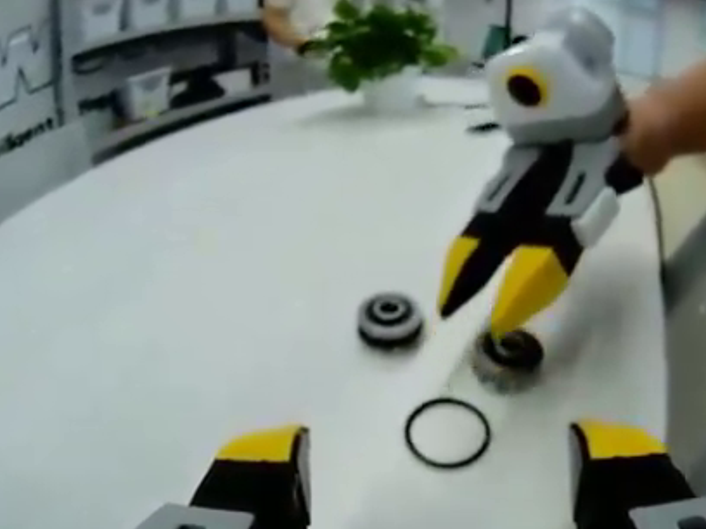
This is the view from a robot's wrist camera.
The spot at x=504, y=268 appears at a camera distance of 11.3in.
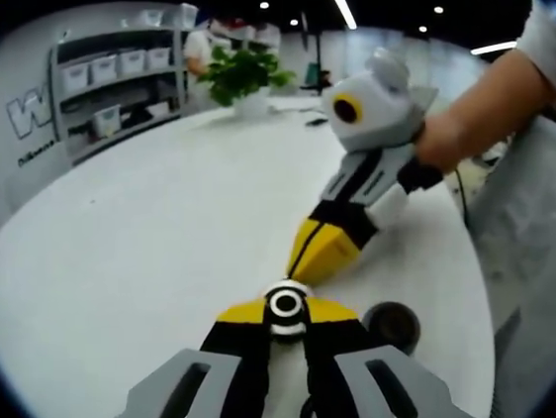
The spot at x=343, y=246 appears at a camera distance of 5.3in.
